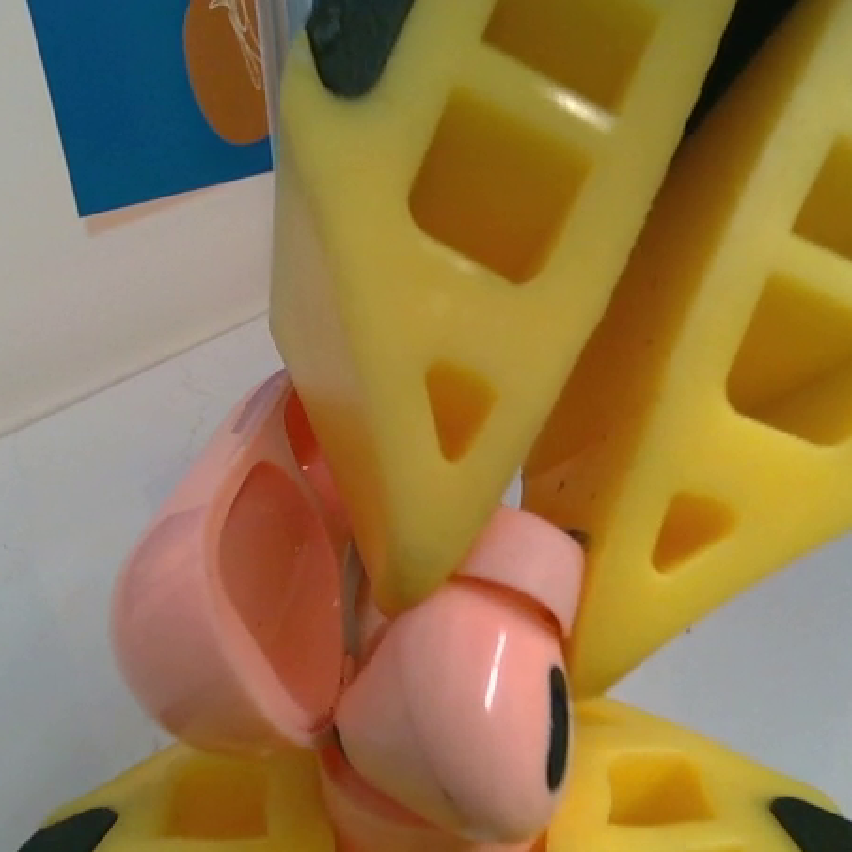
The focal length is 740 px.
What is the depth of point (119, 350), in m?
0.655
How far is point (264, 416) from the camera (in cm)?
6.8
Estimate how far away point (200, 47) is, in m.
0.664
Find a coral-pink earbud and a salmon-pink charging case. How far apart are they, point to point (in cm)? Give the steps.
Coral-pink earbud: pixel (454, 713), depth ≈ 4.9 cm
Salmon-pink charging case: pixel (228, 600), depth ≈ 5.8 cm
Gap across the image ≈ 1.8 cm
Depth gap = 5.8 - 4.9 = 0.9 cm
Distance = √(gap across the image² + depth gap²) = √(1.8² + 0.9²) = 2.0 cm
